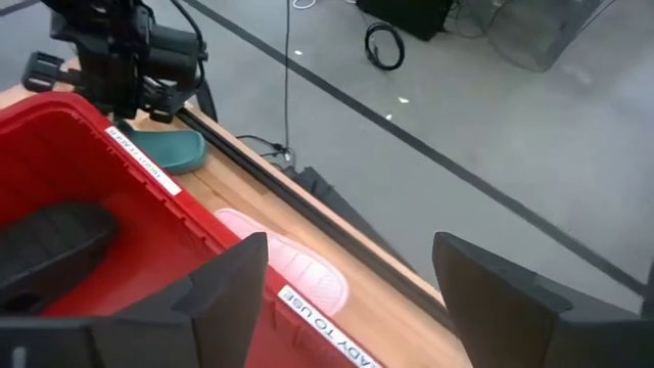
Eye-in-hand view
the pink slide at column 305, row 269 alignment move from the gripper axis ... left 0.037 m, down 0.210 m
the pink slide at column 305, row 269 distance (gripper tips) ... 0.358 m
